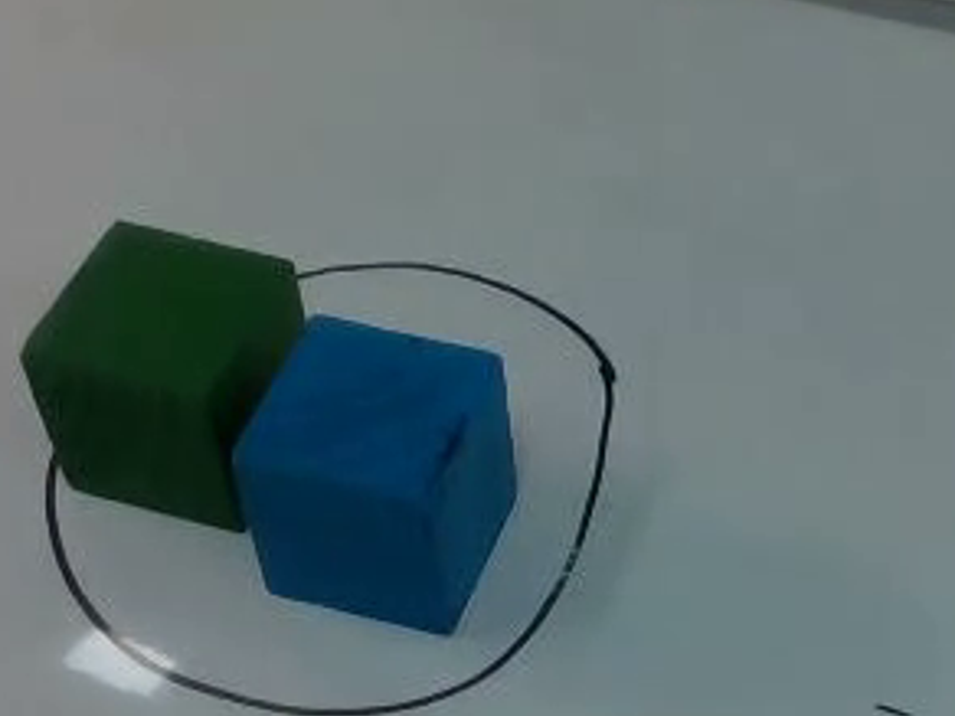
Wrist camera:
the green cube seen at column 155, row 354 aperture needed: 5.5 centimetres
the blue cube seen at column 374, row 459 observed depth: 45.2 centimetres
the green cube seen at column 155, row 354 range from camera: 47.4 centimetres
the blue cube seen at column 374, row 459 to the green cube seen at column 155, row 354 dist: 6.5 centimetres
